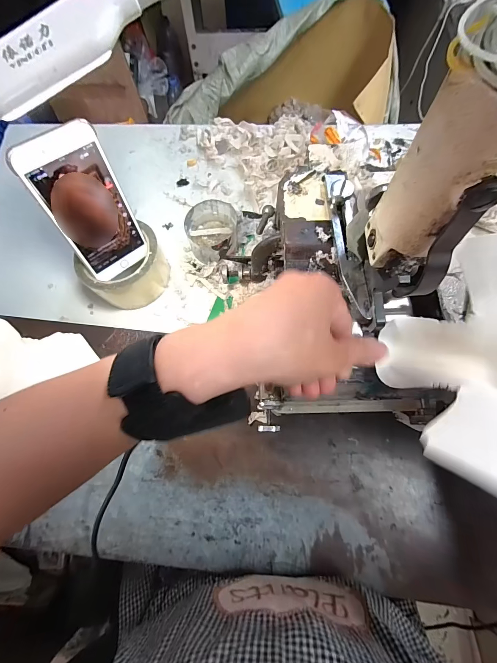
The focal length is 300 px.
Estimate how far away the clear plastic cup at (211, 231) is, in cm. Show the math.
Edge pixels: (209, 199), (209, 263)
Real size across the view ≈ 8.7 cm
Size in the image = 263 − 199 = 64 px
Distance = focal length × real size / size in the image = 300 × 8.7 / 64 = 40.8 cm
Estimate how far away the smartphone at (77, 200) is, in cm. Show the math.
Edge pixels: (43, 132), (116, 277)
Real size across the view ≈ 17.1 cm
Size in the image = √((116 − 43)² + (277 − 132)²) = 162 px
Distance = focal length × real size / size in the image = 300 × 17.1 / 162 = 31.7 cm
